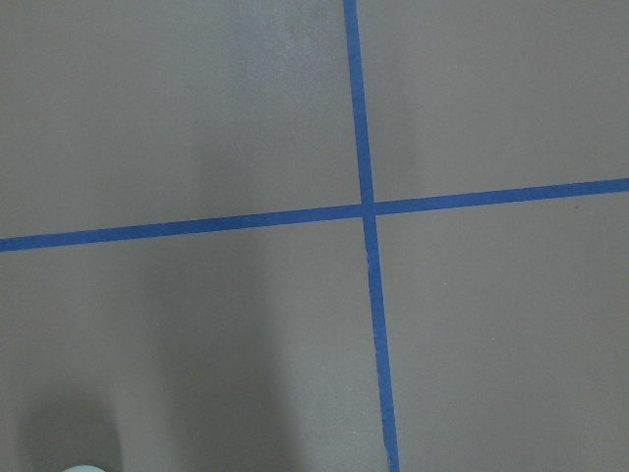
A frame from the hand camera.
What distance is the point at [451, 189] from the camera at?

35.5 cm

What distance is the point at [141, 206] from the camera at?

35.3 cm

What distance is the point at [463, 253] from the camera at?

35.4 cm

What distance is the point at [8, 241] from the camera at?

35.2 cm

